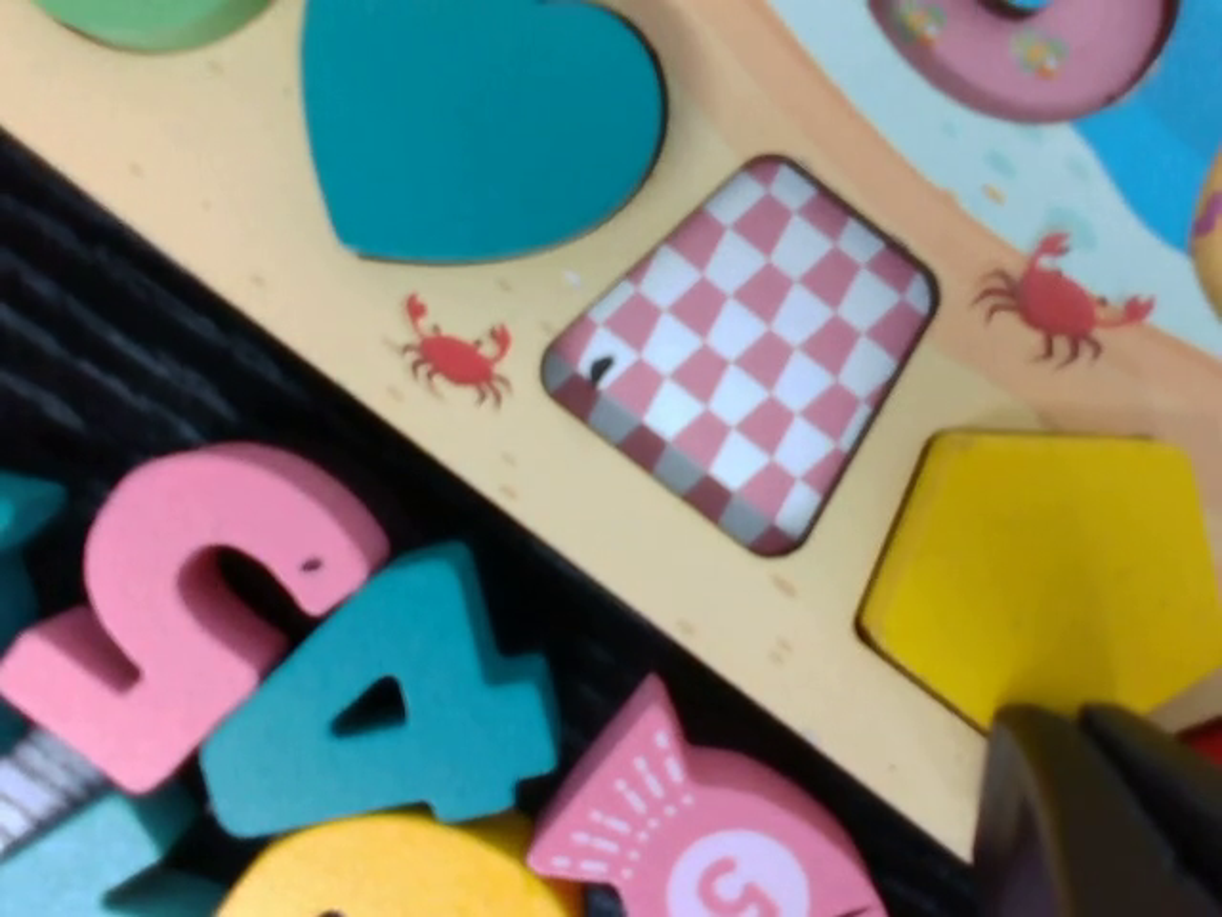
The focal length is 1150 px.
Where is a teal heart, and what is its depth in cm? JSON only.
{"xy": [468, 115], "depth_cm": 11.5}
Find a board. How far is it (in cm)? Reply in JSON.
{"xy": [230, 249], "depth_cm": 12.3}
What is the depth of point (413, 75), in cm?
11.5
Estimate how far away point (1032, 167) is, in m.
0.12
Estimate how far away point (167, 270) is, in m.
0.13
